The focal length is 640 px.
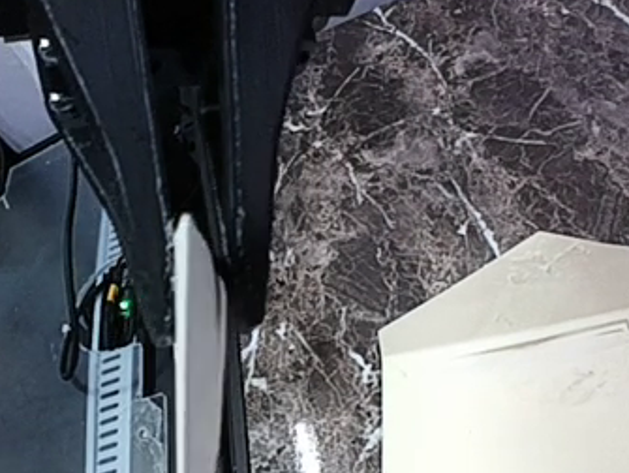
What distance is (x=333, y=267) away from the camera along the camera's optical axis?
459mm

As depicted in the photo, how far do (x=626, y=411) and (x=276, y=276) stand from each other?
0.261m

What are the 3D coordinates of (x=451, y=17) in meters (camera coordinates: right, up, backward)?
(0.136, 0.204, -0.583)

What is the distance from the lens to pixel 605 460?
1.012 feet

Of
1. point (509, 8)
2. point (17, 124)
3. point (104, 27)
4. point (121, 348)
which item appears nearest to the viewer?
point (104, 27)

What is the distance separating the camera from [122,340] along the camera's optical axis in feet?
1.591

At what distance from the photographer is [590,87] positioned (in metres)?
0.468

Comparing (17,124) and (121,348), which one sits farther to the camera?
(17,124)

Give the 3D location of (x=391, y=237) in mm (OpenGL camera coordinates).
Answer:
(55, -1, -456)

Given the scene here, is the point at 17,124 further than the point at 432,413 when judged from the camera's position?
Yes

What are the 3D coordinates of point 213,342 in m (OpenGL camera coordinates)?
(-0.016, -0.017, -0.104)

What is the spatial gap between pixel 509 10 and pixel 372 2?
16.7 centimetres

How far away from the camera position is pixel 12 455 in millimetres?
453

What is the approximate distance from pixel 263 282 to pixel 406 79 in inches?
18.60

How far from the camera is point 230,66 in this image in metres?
0.110

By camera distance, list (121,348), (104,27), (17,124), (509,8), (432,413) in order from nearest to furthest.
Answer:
(104,27)
(432,413)
(121,348)
(509,8)
(17,124)

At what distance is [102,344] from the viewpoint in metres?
0.492

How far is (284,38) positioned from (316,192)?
398 millimetres

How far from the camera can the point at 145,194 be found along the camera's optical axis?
10.3 cm

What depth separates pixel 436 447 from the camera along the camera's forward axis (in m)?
0.348

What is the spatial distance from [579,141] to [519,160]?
48mm

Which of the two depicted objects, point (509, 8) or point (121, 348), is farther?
point (509, 8)

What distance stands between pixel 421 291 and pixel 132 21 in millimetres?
342
